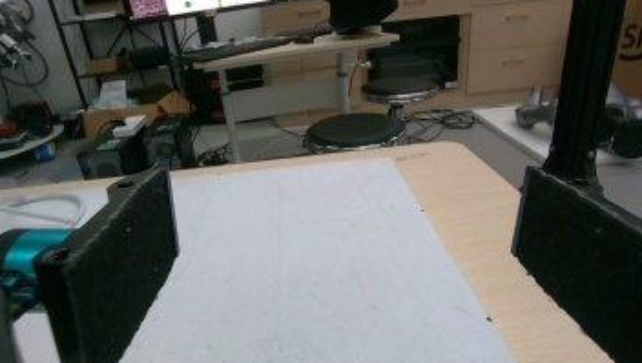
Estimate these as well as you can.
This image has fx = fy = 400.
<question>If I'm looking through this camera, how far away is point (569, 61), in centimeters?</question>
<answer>That's 116.4 centimeters.</answer>
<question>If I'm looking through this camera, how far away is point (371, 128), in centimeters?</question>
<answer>That's 125.3 centimeters.</answer>
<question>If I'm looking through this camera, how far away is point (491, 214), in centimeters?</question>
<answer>That's 33.9 centimeters.</answer>
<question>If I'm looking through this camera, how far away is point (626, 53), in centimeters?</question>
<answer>That's 229.8 centimeters.</answer>
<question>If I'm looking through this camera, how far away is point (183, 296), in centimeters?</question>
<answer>That's 26.9 centimeters.</answer>
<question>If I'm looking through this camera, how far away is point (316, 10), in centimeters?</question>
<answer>That's 249.5 centimeters.</answer>
